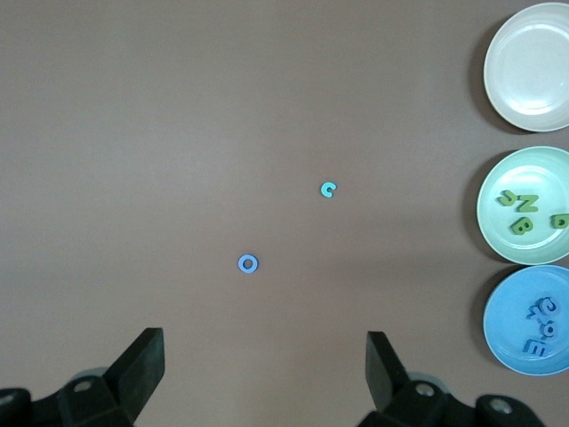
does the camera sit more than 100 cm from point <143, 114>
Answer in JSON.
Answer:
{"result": false}
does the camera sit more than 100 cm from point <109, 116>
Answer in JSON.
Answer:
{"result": false}
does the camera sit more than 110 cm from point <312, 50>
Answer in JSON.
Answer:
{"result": false}
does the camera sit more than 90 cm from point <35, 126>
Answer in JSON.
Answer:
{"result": false}
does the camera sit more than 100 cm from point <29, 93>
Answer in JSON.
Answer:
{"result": false}
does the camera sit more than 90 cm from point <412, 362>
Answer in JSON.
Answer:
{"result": false}
